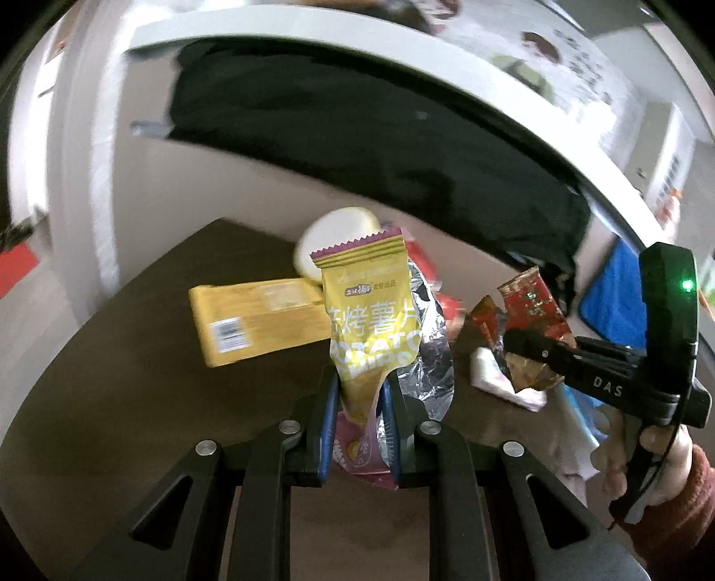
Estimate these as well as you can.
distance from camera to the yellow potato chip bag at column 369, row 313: 4.0in
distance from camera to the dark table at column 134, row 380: 6.0in
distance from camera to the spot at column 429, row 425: 3.0in
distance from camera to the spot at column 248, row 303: 10.4in
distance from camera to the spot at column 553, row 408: 12.3in
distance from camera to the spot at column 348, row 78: 10.0in
